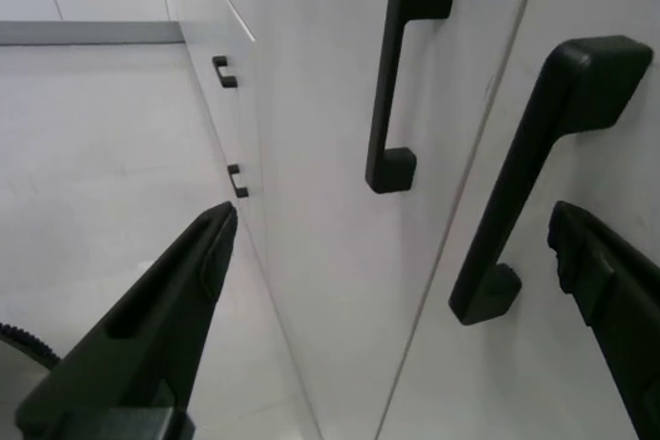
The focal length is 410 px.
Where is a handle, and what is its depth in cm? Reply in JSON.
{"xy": [596, 67], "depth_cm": 9.0}
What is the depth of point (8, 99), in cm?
130.0
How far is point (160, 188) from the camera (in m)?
1.074
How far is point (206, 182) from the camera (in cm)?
110.3
